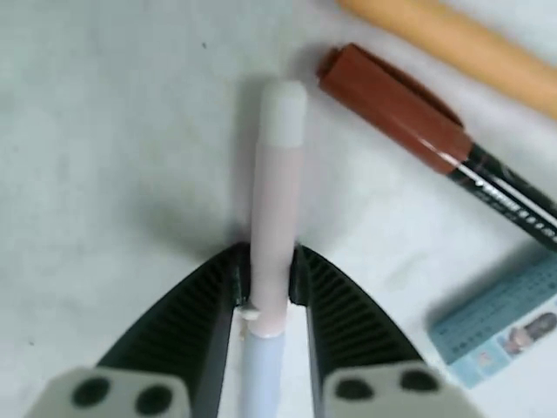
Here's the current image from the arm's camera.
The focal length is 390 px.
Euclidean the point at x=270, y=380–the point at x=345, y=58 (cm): 11.0
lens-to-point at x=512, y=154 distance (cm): 11.8
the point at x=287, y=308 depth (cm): 13.2
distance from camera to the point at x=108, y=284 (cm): 12.1
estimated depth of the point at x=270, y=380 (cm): 14.1
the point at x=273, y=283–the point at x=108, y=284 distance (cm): 5.1
